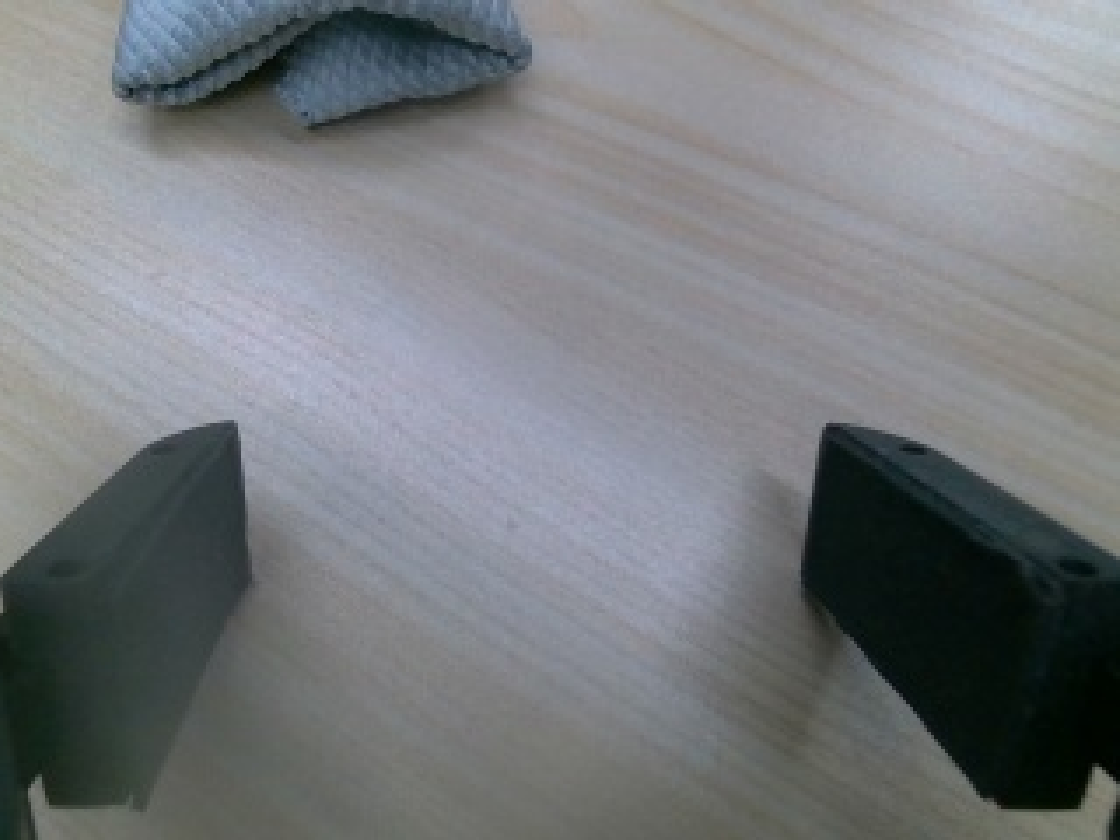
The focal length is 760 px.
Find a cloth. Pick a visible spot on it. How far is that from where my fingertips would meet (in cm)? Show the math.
Where the fingertips would meet: at (521, 463), depth ≈ 11.2 cm
Cloth: at (323, 47), depth ≈ 12.3 cm
Ahead = object depth - fingertip depth = 12.3 - 11.2 = 1.1 cm
Right of the fingertips ≈ -3.1 cm
Down from the fingertips ≈ -6.7 cm
Distance = sqrt(ahead^2 + right^2 + down^2) = sqrt(1.1^2 + (-3.1)^2 + (-6.7)^2) = 7.5 cm
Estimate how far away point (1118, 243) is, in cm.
12.4
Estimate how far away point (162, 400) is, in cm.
11.4
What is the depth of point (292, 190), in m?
0.127
